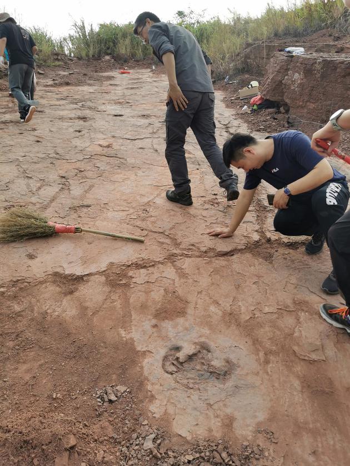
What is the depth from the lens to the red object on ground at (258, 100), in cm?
558.8
